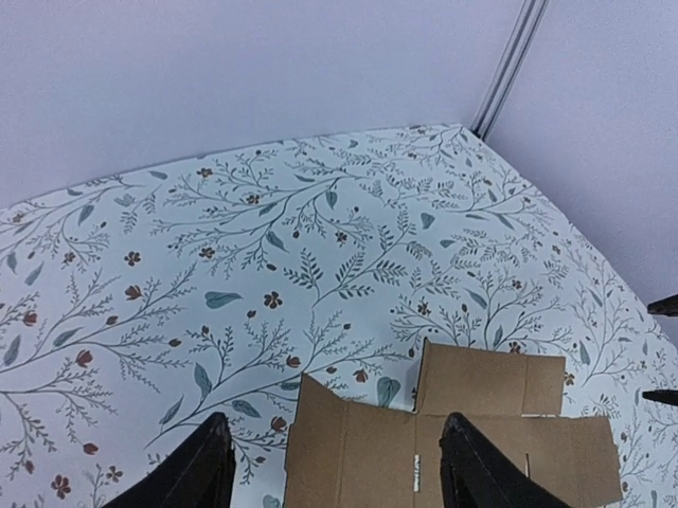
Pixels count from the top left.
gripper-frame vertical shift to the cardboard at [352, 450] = Down: 15 cm.
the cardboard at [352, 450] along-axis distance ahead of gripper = 9 cm.
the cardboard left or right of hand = Right.
